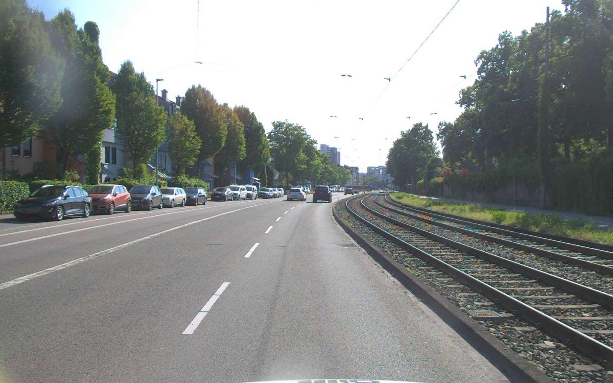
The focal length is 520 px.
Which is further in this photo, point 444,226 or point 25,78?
point 25,78

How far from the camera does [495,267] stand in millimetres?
10449

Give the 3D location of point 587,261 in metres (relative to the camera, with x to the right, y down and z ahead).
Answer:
(5.69, 1.44, 10.63)

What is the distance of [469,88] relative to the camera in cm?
6145

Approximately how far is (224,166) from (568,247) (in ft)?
204

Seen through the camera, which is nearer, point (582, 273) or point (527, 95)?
point (582, 273)

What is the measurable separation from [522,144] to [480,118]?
10.1 meters

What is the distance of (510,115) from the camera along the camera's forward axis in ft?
164

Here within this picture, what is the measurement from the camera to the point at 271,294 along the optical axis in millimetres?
7323

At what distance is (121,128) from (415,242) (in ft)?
115

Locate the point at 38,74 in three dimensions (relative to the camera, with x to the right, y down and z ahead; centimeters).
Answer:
(-1356, -538, 2559)

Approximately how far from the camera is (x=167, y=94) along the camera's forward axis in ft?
236

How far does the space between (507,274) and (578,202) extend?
22.3 m

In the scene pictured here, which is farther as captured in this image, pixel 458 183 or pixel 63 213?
pixel 458 183

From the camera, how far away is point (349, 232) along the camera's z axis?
18.2 metres

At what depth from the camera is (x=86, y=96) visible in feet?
102

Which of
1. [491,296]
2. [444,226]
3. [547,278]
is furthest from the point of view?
[444,226]

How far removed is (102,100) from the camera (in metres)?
31.3

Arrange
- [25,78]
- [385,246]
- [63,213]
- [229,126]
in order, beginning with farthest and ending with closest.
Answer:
1. [229,126]
2. [25,78]
3. [63,213]
4. [385,246]

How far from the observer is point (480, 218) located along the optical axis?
23484 millimetres

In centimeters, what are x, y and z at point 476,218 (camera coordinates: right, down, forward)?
(768, 133, 2403)

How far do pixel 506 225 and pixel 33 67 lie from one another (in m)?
22.1

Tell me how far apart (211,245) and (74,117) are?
74.4 feet
